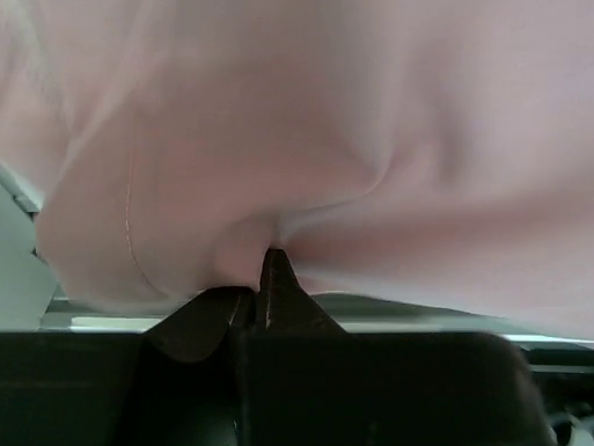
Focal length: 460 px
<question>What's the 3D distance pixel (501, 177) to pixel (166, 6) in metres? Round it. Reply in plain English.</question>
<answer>The direct distance between pixel (501, 177) and pixel (166, 6) works out to 0.12 m.</answer>
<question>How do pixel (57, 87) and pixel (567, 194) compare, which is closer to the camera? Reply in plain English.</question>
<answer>In the depth comparison of pixel (57, 87) and pixel (567, 194), the closer one is pixel (57, 87).</answer>
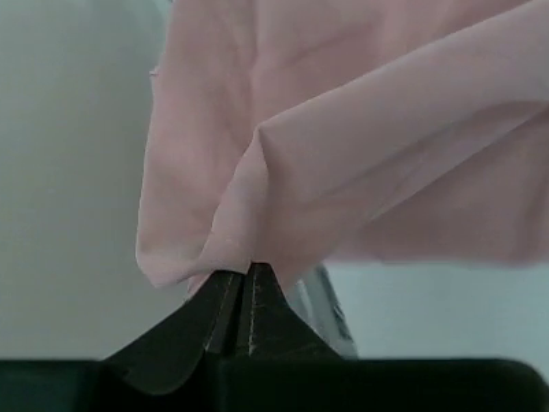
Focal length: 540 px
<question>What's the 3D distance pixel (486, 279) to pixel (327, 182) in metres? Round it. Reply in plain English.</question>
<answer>The direct distance between pixel (486, 279) and pixel (327, 182) works out to 0.15 m.</answer>
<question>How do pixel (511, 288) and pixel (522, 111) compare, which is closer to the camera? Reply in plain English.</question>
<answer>In the depth comparison of pixel (511, 288) and pixel (522, 111), the closer one is pixel (522, 111).</answer>
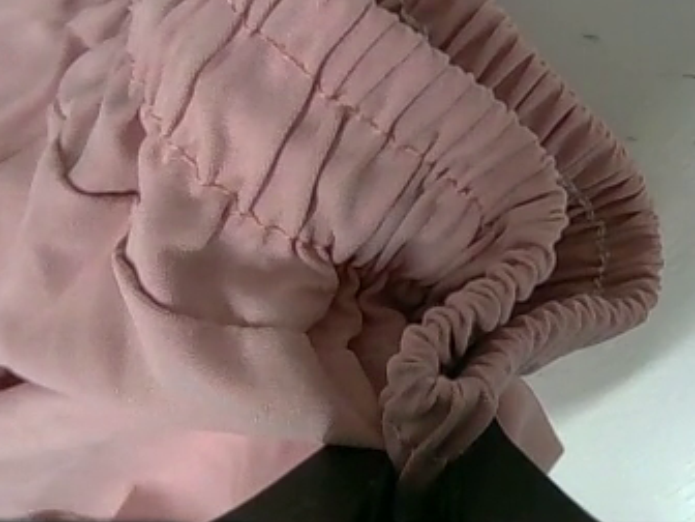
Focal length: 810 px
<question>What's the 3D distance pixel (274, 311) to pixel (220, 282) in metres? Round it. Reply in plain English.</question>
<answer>The direct distance between pixel (274, 311) and pixel (220, 282) works out to 0.01 m.</answer>
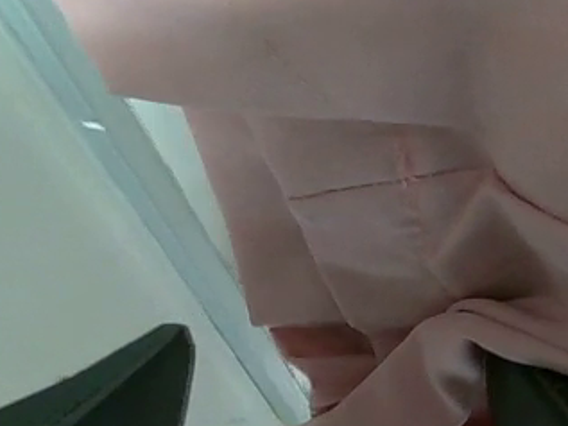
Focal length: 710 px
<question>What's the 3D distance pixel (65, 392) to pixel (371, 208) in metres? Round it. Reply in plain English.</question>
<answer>The direct distance between pixel (65, 392) and pixel (371, 208) works out to 0.06 m.</answer>
